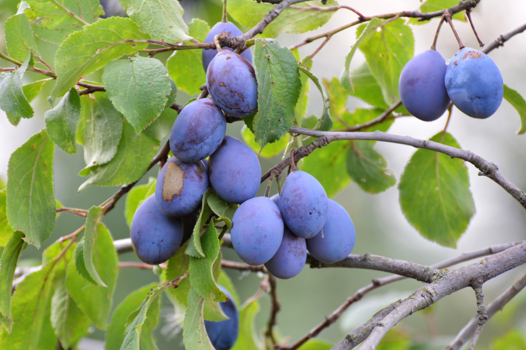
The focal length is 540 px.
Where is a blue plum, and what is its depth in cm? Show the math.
Pixel: (424, 86)
Endpoints: (424, 51), (424, 120)
Size in the image = 120 - 51 = 69 px
Real size ≈ 4.2 cm
Depth = focal length * real size / size in the image = 540 * 4.2 / 69 = 32.9 cm
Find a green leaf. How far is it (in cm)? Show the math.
Pixel: (31, 189)
Endpoints: (31, 243), (33, 135)
Size in the image = sqrt((33 - 31)^2 + (243 - 135)^2) = 108 px
Real size ≈ 6.4 cm
Depth = focal length * real size / size in the image = 540 * 6.4 / 108 = 32.0 cm
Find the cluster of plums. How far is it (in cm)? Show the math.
Pixel: (451, 84)
Endpoints: (399, 86), (501, 83)
Size in the image = sqrt((501 - 399)^2 + (86 - 83)^2) = 102 px
Real size ≈ 6.1 cm
Depth = focal length * real size / size in the image = 540 * 6.1 / 102 = 32.3 cm
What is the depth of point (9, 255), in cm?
32.0
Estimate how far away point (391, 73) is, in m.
0.40
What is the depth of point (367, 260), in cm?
31.7
